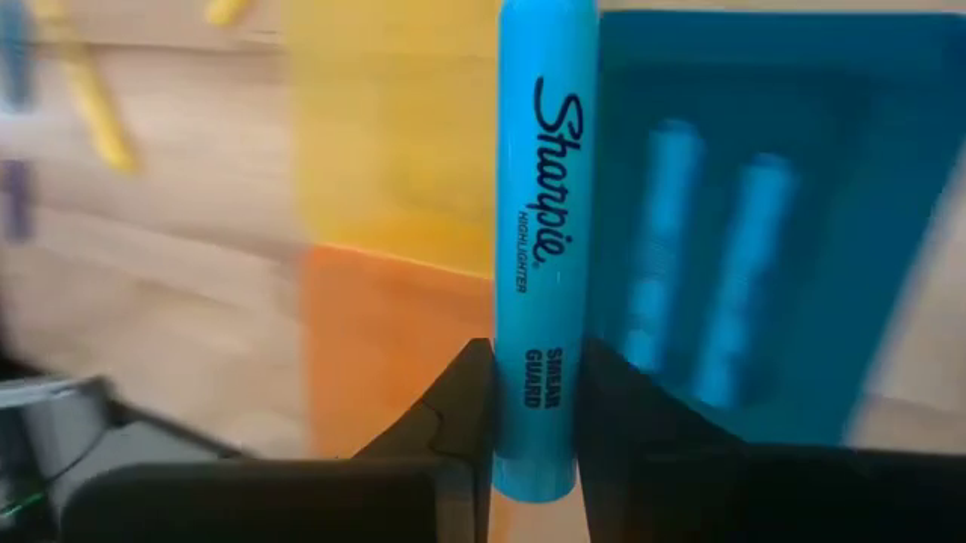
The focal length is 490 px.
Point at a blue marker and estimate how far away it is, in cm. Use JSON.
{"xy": [548, 27], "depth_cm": 7.8}
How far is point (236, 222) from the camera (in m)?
0.359
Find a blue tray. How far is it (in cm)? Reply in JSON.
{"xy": [823, 92], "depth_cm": 19.8}
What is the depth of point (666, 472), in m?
0.057
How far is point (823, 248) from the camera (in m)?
0.215
